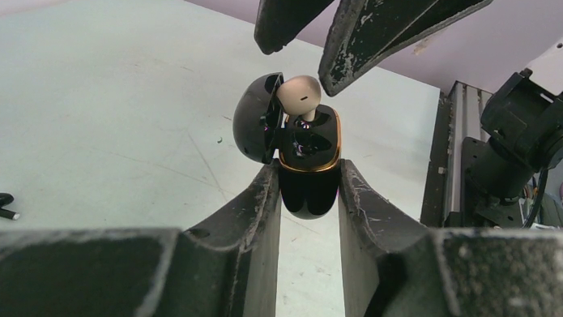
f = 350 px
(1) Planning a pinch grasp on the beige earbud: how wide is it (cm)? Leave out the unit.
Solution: 1.7
